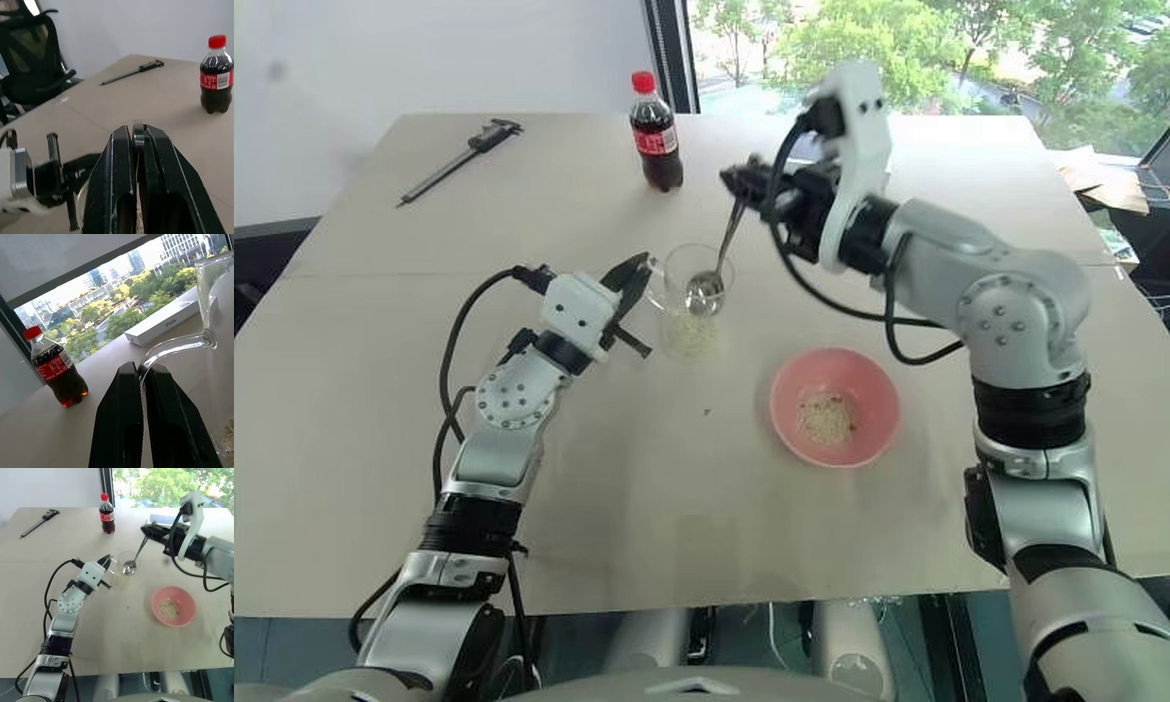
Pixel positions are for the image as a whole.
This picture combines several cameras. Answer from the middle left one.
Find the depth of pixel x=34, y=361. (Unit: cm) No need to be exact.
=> The depth is 32 cm.
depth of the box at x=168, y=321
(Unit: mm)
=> About 433 mm from the camera.
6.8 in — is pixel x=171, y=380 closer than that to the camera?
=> Yes
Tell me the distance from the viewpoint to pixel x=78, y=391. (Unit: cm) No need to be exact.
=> 34 cm or so.
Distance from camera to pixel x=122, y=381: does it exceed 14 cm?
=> No
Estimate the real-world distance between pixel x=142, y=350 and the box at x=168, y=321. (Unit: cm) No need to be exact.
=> It's about 9 cm.
